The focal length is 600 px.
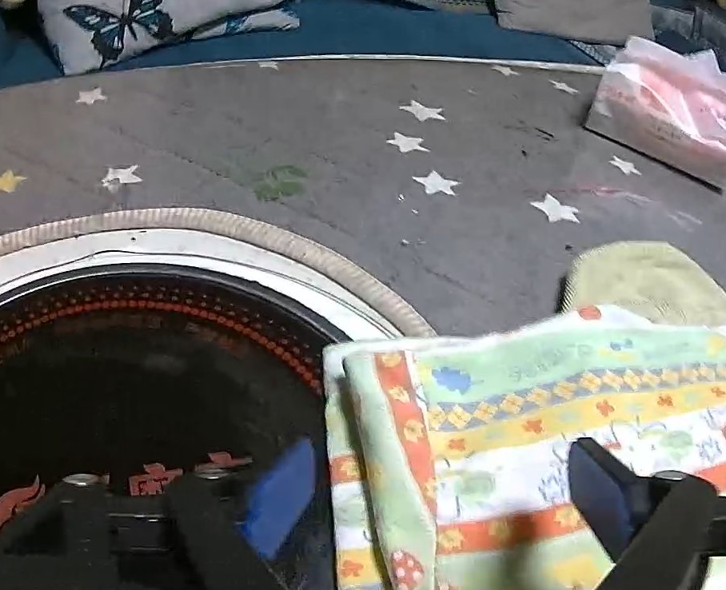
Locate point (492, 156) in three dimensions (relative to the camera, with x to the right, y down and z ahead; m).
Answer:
(0.081, -0.088, 0.363)

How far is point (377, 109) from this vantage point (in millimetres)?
390

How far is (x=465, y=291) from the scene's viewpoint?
270 mm

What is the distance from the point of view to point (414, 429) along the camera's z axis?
19.4 cm

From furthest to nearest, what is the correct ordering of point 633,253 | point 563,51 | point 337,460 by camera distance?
point 563,51, point 633,253, point 337,460

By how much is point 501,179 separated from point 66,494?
1.002 feet

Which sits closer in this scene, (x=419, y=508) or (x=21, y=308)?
(x=419, y=508)

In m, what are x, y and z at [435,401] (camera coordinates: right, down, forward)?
(0.025, 0.037, 0.204)

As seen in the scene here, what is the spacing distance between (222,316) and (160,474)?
0.077 m

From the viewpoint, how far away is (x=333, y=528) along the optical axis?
0.596ft

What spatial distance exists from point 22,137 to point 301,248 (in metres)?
0.212

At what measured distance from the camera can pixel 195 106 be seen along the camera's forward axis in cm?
36.7

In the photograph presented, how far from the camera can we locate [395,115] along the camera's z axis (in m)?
0.386

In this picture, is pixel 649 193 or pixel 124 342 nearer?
pixel 124 342

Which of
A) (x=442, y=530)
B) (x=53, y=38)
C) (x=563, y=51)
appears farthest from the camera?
(x=563, y=51)

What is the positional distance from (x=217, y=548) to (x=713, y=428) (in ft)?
0.620

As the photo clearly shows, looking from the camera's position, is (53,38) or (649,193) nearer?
(649,193)

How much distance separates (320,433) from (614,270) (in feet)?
0.530

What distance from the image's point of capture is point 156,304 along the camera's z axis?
0.810 feet

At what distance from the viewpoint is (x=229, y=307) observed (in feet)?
0.823

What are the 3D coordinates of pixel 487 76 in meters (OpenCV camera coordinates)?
(0.099, -0.181, 0.460)

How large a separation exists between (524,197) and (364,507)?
21.4 centimetres

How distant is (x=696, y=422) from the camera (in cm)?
19.3
